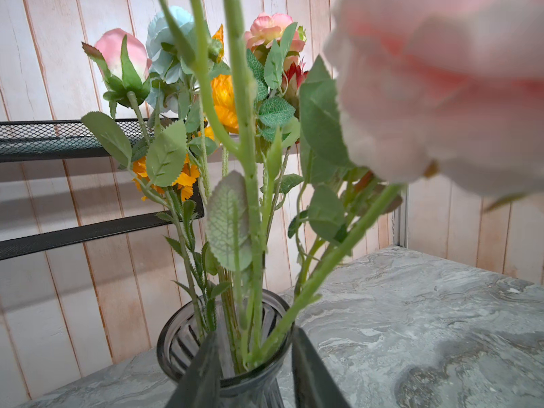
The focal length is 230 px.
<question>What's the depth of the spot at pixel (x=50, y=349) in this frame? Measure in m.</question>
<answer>0.351</answer>
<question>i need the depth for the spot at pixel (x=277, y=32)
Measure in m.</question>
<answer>0.259</answer>
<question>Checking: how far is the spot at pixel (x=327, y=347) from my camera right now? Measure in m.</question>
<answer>0.408</answer>
